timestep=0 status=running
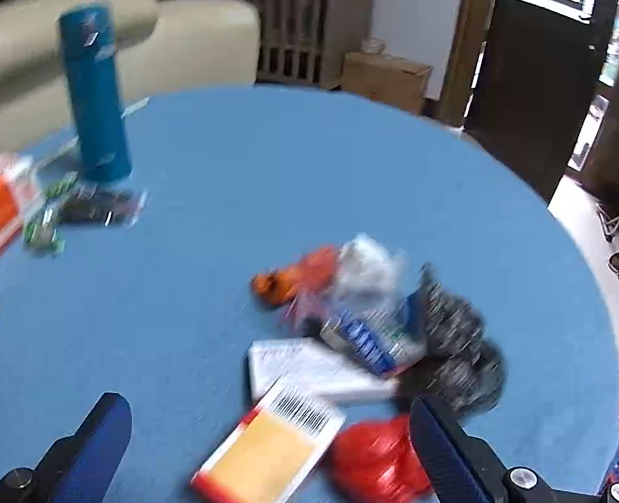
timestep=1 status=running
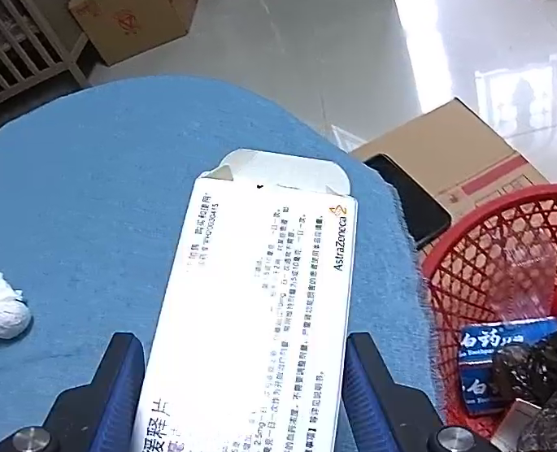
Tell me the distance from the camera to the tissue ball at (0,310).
361 mm
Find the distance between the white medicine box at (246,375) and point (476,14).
1697 mm
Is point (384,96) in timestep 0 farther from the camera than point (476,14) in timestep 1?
yes
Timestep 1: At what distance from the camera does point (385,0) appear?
1713 mm
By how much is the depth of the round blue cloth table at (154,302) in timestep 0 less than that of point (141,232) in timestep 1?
111 mm
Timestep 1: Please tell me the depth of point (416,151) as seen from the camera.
593 mm
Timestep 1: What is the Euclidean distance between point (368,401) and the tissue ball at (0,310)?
365 mm
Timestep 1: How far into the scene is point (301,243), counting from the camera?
115 mm
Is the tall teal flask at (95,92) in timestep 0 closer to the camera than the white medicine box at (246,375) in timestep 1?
no
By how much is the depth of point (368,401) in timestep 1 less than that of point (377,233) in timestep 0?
312 mm
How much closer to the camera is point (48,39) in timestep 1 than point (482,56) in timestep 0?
278 mm
